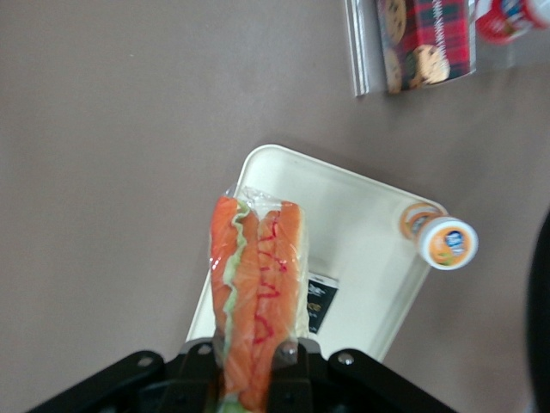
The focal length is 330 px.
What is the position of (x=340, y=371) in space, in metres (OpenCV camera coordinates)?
(0.019, 0.050, 0.099)

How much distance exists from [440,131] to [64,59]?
44.5cm

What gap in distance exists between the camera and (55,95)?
0.388 meters

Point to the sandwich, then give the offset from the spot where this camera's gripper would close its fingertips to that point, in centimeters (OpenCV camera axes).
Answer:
[258, 280], offset (0.2, -2.6, -3.4)

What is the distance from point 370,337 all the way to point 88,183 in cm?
42.7

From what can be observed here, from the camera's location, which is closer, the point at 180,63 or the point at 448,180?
the point at 180,63

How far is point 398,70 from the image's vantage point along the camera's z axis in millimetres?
319

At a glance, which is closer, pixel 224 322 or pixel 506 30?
pixel 224 322

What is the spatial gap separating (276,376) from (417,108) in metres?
0.372

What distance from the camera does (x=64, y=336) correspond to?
1.553 ft

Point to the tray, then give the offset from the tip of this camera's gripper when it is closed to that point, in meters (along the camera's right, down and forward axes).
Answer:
(362, 229), offset (0.116, -0.025, 0.266)

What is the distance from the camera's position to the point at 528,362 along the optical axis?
0.470m

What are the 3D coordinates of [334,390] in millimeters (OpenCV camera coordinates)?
(17, 55, 99)

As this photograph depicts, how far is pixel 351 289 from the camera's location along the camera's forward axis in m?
0.443

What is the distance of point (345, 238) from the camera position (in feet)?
1.391

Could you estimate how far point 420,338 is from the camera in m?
0.462

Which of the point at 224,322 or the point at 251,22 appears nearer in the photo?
the point at 224,322

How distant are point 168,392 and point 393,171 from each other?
0.373 metres

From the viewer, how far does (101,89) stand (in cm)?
38.5
